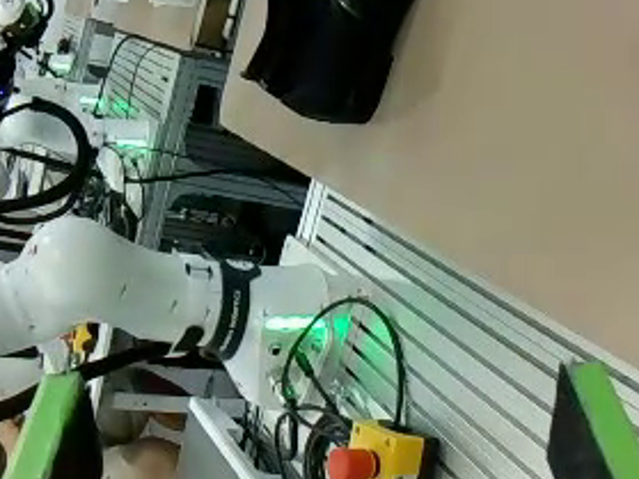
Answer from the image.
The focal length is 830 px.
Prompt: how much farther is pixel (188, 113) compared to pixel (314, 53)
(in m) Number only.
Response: 1.360

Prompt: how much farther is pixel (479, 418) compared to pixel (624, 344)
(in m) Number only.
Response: 0.317

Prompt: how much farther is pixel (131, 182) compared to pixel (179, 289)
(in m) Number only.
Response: 1.094

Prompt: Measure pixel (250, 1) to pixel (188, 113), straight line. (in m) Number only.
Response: 1.001

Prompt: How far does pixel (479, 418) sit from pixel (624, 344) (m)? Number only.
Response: 0.336

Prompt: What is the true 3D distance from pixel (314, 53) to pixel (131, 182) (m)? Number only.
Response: 1.430

